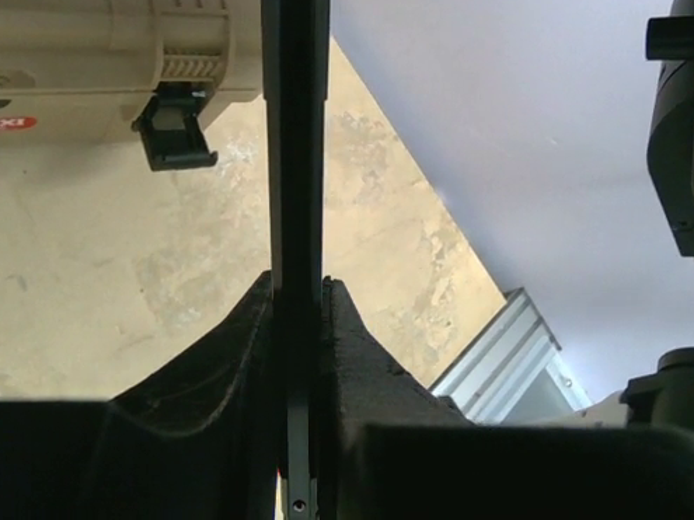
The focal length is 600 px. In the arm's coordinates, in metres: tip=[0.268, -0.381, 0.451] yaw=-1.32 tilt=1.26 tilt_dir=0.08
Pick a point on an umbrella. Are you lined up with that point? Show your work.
Umbrella: pixel (295, 58)
Where the gripper would land, going straight down: (73, 386)
Offset right in the picture ≈ -0.032 m, ignoring height (the point only appears right of the landing spot because of the viewpoint)
Offset up in the picture ≈ 0.020 m
Picture right, in the arm's axes = (cos(yaw), sin(yaw)) = (cos(-1.32), sin(-1.32)) = (0.248, -0.969)
Picture up, in the arm's axes = (-sin(yaw), cos(yaw)) = (0.969, 0.248)
Move = offset right × picture right + offset up × picture up = -0.032 × (0.248, -0.969) + 0.020 × (0.969, 0.248) = (0.011, 0.036) m
Target = tip + move = (0.268, -0.381) + (0.011, 0.036) = (0.279, -0.345) m
Distance to move = √(0.011² + 0.036²) = 0.038 m
Lined up (within 0.02 m)? 0.038 ≥ 0.02, so no
